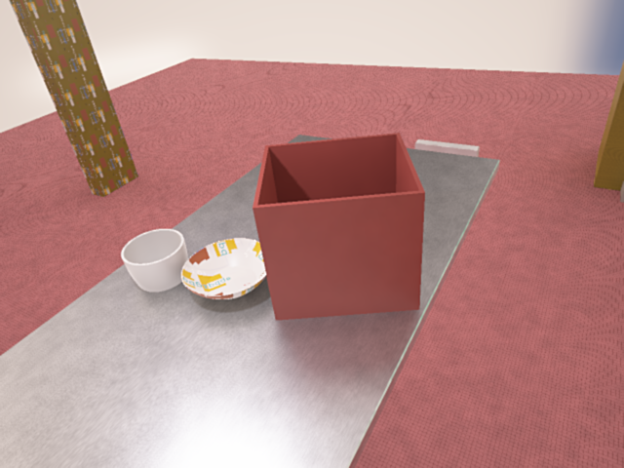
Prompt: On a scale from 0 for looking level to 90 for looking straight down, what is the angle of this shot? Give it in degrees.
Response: 34 degrees

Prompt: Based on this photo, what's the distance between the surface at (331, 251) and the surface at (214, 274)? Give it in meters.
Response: 0.306 metres

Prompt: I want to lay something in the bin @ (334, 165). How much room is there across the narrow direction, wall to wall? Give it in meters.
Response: 0.210 metres

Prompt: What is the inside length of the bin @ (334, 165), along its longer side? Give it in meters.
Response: 0.233 metres

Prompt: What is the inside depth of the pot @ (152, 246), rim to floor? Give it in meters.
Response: 0.069 metres

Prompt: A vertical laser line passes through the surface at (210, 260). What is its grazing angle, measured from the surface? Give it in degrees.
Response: 44 degrees

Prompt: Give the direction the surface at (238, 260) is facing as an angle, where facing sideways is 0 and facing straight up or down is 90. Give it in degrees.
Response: 50 degrees

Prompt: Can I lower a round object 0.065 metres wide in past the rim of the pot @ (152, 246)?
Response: Yes

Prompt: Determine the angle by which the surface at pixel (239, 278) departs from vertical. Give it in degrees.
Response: 90 degrees

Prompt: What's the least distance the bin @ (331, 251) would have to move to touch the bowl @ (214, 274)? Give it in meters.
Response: 0.006 metres

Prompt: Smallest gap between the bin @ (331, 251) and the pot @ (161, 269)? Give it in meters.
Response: 0.179 metres

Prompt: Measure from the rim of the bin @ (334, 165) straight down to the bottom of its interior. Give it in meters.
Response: 0.221 metres

